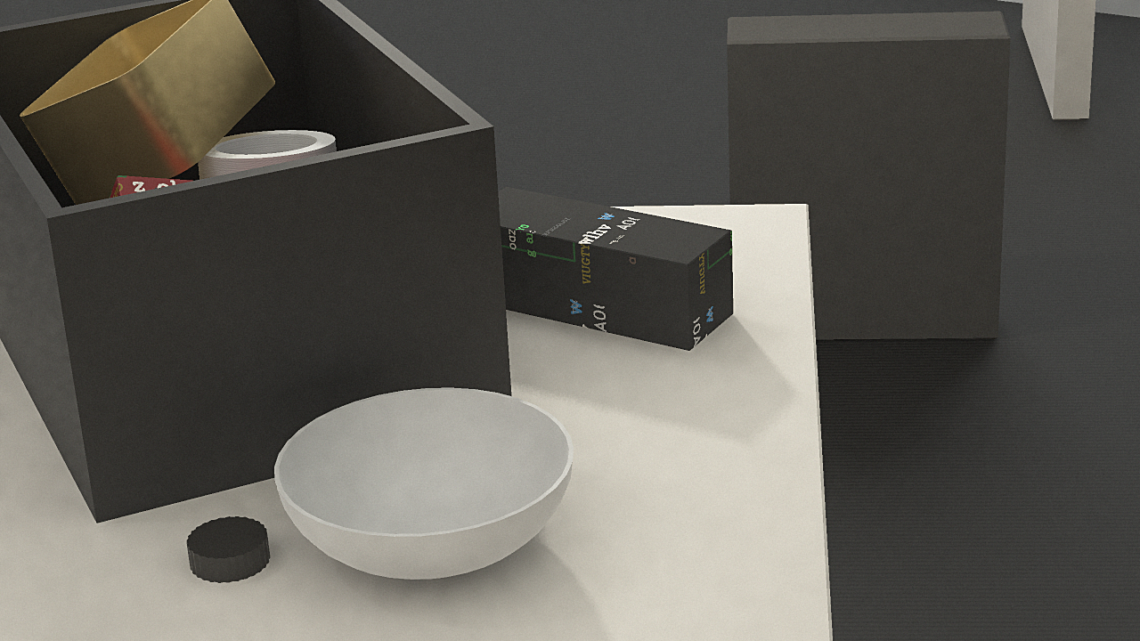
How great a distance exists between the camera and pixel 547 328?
170.8 cm

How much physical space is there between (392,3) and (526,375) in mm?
3560

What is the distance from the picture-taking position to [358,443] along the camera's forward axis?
1.485 meters

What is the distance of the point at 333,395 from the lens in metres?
1.516

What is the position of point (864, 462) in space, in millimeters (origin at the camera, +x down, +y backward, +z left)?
(198, -3121, -411)

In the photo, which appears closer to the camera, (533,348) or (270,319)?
(270,319)

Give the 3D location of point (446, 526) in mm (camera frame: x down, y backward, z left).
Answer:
(133, -1446, 80)

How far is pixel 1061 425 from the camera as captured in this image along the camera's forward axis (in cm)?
319.0

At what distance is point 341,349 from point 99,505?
0.622 feet

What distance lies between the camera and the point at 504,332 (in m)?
1.554

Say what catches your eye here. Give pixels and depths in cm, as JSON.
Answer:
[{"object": "bin", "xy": [150, 99], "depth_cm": 159.4}, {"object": "cap", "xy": [228, 549], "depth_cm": 140.6}]

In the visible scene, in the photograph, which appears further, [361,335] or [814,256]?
[814,256]

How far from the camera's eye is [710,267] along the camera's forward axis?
1.664 m

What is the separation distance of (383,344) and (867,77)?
187.4 centimetres

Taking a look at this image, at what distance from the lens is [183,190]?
1.413 m

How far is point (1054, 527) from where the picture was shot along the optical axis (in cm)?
294.4

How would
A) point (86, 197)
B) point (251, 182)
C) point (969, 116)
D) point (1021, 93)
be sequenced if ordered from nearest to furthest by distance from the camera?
point (251, 182) → point (86, 197) → point (969, 116) → point (1021, 93)

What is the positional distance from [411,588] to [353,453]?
0.130 metres
